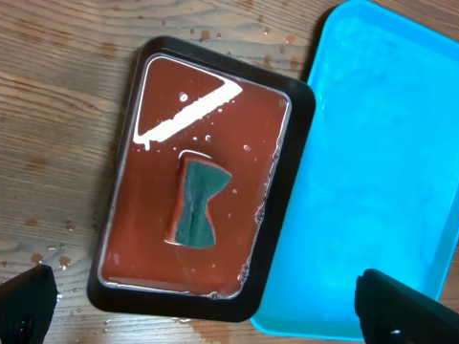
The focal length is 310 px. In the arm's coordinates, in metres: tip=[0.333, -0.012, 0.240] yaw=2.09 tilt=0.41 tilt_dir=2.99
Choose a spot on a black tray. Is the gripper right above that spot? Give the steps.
Black tray: pixel (111, 299)
Spot straight below the gripper: (145, 172)
Gap right in the image ≈ -0.039 m
Gap up in the image ≈ -0.135 m
Image right, in the arm's axes = (cos(yaw), sin(yaw)) = (cos(2.09), sin(2.09)) = (-0.496, 0.868)
Image up, in the arm's axes = (-sin(yaw), cos(yaw)) = (-0.868, -0.496)
Move = gap right × image right + gap up × image up = -0.039 × (-0.496, 0.868) + (-0.135) × (-0.868, -0.496) = (0.137, 0.033) m
Target = tip + move = (0.333, -0.012) + (0.137, 0.033) = (0.470, 0.021) m
Distance to move = √(0.137² + 0.033²) = 0.141 m
Lined up (within 0.02 m)? 0.141 ≥ 0.02, so no
